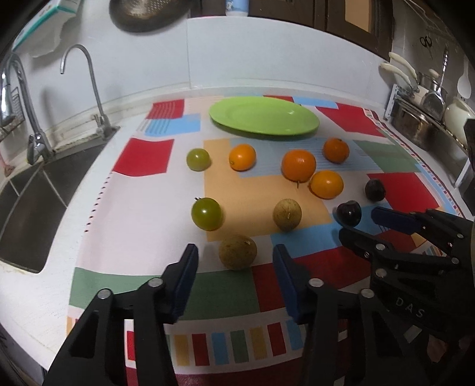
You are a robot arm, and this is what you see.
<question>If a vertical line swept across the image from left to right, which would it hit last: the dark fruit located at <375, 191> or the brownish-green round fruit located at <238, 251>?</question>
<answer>The dark fruit.</answer>
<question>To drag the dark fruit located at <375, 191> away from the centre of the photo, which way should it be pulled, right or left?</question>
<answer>Right.</answer>
